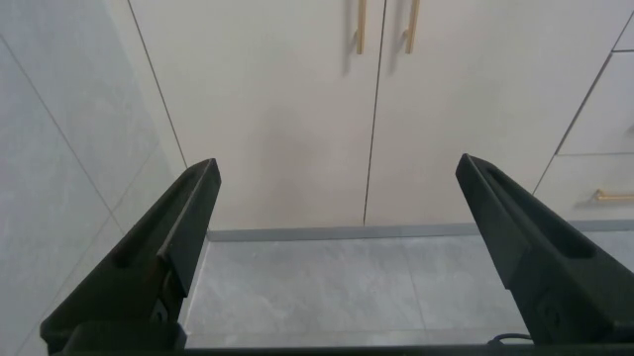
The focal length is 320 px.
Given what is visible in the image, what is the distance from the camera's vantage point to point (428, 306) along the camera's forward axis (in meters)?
0.747

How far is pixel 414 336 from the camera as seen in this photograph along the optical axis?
0.695 metres

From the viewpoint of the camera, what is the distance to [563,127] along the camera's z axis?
0.608 meters

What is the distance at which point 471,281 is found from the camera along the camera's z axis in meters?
0.785

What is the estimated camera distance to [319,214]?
0.753 meters

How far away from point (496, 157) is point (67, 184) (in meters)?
0.740

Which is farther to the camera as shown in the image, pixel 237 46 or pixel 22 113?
pixel 237 46

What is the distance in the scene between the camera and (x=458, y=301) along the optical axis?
75.4 cm

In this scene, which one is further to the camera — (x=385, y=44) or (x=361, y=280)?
(x=361, y=280)

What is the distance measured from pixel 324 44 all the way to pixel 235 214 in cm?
42.6

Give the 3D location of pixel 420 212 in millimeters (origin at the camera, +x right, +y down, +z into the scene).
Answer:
(251, 67, 759)

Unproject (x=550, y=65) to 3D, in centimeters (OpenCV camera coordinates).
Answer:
(40.0, -20.2, 52.9)

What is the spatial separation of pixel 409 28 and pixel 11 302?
0.602m

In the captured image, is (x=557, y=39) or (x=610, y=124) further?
(x=610, y=124)

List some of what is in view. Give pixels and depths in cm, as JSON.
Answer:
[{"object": "cupboards", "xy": [287, 109], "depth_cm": 57.7}]

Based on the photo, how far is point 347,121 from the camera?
1.961ft

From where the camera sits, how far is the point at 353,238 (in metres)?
0.874

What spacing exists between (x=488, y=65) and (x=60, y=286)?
70.2 centimetres
